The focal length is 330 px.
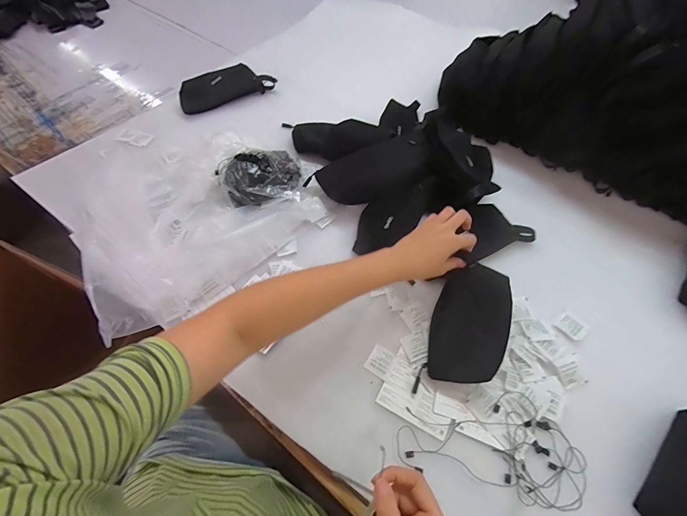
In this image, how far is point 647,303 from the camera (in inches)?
20.61

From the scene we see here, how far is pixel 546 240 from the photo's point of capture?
0.58 m

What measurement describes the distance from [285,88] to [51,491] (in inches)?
36.07

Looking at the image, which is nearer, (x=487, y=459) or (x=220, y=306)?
(x=220, y=306)

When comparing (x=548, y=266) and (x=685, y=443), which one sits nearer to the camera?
(x=685, y=443)

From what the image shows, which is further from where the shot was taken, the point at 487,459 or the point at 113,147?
the point at 113,147

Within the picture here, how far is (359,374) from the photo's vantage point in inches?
18.45

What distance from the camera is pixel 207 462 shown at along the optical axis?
426 mm

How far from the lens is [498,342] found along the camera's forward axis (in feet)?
1.51

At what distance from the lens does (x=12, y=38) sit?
0.93 meters

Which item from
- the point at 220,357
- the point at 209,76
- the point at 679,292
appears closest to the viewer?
the point at 220,357

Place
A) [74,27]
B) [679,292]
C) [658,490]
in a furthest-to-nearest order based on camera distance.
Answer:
[74,27] → [679,292] → [658,490]

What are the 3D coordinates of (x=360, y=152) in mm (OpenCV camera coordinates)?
(30, -189, 581)

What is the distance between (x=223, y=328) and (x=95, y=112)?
0.80 metres

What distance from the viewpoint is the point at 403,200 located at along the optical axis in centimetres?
59.6

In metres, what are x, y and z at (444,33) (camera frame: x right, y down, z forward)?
(0.338, -0.751, 1.092)

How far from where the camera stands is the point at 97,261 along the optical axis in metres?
0.49

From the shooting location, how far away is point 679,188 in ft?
1.89

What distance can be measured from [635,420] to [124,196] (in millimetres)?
891

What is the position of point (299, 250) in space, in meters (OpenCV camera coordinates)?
(-0.077, -0.014, 0.577)

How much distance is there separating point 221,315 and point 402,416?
11.20 inches

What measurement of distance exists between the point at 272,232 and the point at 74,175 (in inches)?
17.86

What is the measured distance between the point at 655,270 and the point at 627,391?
0.23 metres
